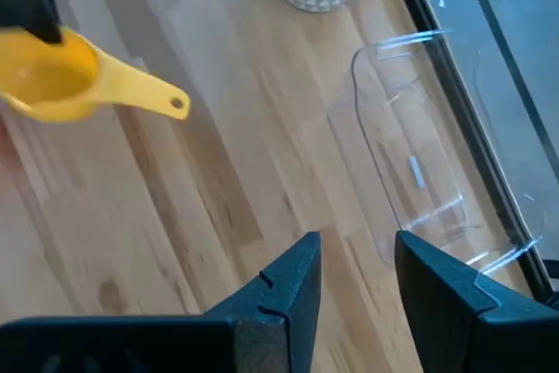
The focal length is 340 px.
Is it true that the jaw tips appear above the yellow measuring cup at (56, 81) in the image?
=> No.
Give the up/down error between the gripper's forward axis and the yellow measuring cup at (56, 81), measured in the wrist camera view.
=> Up: 42 millimeters.
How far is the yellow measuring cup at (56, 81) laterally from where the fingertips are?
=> Left: 227 millimeters.
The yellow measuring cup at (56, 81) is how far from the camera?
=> 261 millimeters.
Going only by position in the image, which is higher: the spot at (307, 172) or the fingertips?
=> The spot at (307, 172).
